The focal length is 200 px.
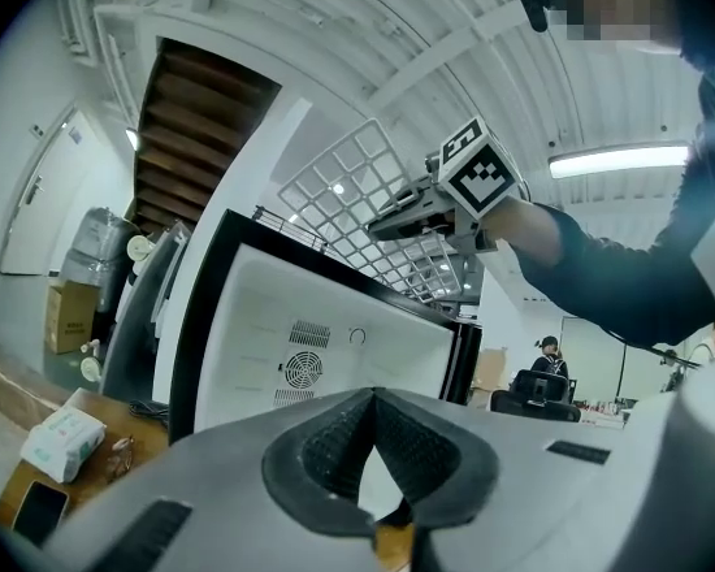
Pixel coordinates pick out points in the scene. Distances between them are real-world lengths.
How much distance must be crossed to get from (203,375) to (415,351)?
0.38 meters

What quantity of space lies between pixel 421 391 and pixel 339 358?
204mm

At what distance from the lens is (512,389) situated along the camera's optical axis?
0.88 metres

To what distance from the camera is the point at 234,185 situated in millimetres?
1056

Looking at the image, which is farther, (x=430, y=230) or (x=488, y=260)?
(x=488, y=260)

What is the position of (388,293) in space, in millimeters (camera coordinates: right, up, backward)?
(39, -9, -250)

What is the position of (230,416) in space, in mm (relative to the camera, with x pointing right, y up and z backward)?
(-250, -251, -302)

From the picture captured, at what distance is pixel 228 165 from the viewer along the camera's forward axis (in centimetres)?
171.4

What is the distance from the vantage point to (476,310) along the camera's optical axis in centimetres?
503.2

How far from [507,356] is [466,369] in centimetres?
545.2

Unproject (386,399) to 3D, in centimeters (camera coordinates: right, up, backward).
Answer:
(1.5, -6.0, -9.3)

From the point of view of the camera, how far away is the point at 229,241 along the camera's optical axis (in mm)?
144

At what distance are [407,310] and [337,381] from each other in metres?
0.29

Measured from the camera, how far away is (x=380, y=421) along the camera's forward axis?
0.307 ft

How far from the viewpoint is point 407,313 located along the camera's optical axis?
27.8 centimetres

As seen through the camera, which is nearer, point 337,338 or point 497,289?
point 337,338

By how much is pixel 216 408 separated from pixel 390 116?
2.18 meters

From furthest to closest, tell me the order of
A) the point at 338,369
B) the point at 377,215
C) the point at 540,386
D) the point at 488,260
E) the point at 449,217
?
the point at 488,260 → the point at 540,386 → the point at 338,369 → the point at 377,215 → the point at 449,217

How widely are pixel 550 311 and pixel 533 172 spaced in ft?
14.36

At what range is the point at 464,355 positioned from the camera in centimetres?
35.0

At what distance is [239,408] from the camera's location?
0.32m

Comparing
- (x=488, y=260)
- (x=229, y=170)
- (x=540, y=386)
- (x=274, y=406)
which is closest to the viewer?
(x=274, y=406)

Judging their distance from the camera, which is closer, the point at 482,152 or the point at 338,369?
the point at 482,152
